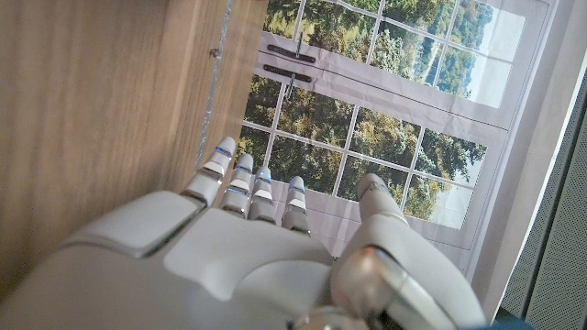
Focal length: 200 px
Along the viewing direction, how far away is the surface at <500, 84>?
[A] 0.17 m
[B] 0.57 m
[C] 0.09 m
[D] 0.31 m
[B]

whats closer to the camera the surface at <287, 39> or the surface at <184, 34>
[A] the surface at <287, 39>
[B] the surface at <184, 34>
[B]

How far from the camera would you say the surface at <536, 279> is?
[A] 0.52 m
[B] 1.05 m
[B]

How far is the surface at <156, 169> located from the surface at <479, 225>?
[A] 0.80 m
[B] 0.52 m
[A]

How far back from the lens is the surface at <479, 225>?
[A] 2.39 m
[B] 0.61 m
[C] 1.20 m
[B]

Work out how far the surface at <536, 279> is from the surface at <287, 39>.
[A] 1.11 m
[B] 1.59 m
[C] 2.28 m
[B]

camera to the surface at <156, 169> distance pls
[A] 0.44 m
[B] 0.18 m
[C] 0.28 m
[B]

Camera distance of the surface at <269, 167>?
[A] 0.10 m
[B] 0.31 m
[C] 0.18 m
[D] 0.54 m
[D]

